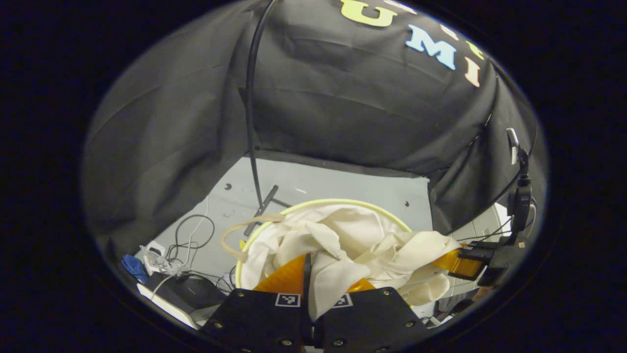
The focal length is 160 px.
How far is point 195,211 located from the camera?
28.00 inches

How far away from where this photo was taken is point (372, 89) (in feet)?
2.013

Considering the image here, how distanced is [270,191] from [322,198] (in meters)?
0.315

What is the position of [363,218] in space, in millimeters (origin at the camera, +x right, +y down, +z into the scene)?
(122, 108, 348)

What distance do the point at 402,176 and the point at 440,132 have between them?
1.885 feet

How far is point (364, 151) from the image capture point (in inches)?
39.43

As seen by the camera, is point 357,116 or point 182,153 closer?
point 182,153

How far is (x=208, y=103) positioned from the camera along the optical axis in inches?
22.24

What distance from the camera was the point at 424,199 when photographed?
1.097 meters

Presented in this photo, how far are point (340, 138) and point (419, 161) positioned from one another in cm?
71.3

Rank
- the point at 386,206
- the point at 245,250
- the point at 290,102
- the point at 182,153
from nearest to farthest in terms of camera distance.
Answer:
1. the point at 245,250
2. the point at 182,153
3. the point at 290,102
4. the point at 386,206

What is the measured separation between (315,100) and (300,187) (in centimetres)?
58.4

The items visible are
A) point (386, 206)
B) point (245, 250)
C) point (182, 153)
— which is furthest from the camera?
point (386, 206)

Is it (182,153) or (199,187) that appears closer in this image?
(182,153)

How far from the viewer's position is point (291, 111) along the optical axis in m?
0.767

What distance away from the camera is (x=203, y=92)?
49.3 centimetres

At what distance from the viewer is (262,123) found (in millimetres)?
841

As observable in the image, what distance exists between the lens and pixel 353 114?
0.760 metres

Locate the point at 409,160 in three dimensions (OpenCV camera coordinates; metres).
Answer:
(0.755, -0.162, 1.042)

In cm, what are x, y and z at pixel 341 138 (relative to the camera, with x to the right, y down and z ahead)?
(17.8, -27.7, 91.6)

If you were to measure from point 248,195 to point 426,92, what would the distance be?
1232mm

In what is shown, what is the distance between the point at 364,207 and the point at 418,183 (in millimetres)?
1262
